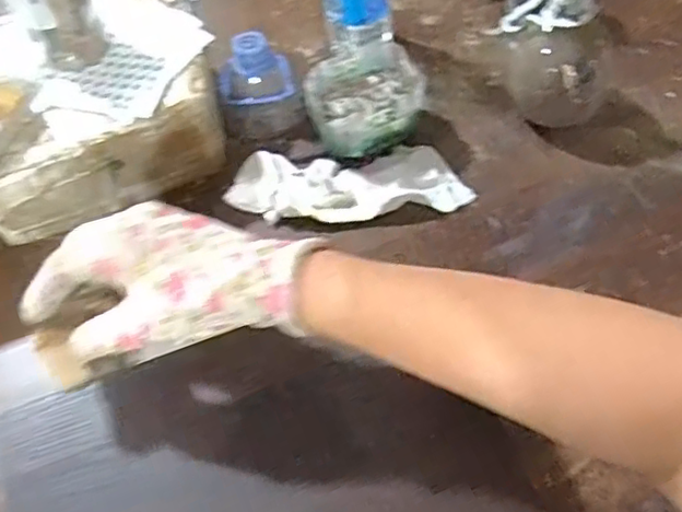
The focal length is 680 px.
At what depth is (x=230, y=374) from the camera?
0.422 meters

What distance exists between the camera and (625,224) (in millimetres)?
613

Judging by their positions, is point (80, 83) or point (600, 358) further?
point (80, 83)

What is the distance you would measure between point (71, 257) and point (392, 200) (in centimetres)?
32.6

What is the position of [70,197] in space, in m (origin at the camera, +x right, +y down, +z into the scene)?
(-0.243, -0.052, 0.614)

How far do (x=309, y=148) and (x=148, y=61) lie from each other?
0.565ft

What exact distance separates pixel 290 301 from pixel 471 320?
0.087 meters

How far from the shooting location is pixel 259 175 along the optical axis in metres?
0.632

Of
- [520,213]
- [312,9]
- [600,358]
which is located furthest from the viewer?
[312,9]

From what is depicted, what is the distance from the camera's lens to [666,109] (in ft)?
2.228

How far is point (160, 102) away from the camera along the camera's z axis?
1.914 feet

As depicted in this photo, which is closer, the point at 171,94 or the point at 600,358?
the point at 600,358

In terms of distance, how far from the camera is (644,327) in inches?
11.78

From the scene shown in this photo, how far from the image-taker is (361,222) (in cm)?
61.6

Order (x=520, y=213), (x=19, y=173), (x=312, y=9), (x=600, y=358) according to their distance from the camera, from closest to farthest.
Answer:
(x=600, y=358) < (x=19, y=173) < (x=520, y=213) < (x=312, y=9)

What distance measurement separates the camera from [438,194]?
25.13 inches

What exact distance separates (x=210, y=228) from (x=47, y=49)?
1.192 feet

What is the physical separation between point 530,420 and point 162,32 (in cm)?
48.9

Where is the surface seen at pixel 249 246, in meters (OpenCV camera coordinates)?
(-0.046, -0.005, 0.343)

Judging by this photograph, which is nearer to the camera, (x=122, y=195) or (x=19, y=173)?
(x=19, y=173)

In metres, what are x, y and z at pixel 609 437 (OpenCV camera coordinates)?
(0.119, 0.080, 0.298)

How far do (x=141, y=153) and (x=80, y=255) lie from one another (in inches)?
10.59

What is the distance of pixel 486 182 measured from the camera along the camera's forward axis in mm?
642
